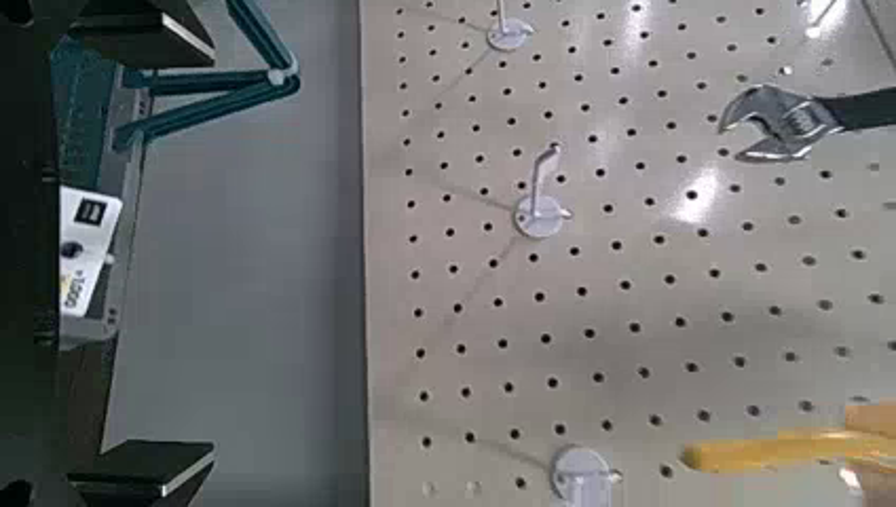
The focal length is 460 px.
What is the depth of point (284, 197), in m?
0.427
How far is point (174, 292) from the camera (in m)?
0.419
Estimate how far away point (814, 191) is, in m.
0.305
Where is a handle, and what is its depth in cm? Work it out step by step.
Location: (863, 110)
Opposite edges: (857, 97), (861, 130)
Apparent size = sqrt((861 - 857)^2 + (130 - 97)^2) = 33 px
True size: about 1.7 cm
Depth = focal length * true size / apparent size = 460 * 1.7 / 33 = 23.7 cm
